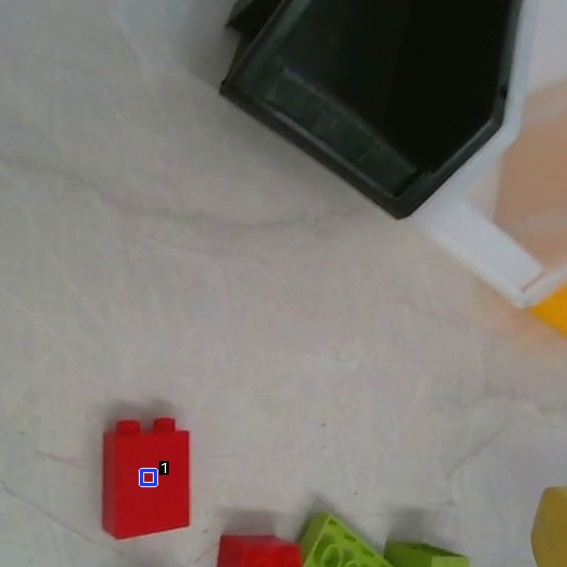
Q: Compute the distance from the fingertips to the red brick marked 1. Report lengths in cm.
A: 13 cm
